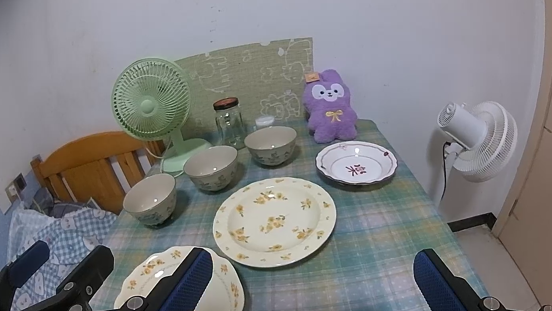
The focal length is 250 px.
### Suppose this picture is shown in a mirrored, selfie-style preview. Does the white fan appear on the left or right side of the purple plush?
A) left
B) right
A)

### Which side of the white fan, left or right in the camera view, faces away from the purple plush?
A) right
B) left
A)

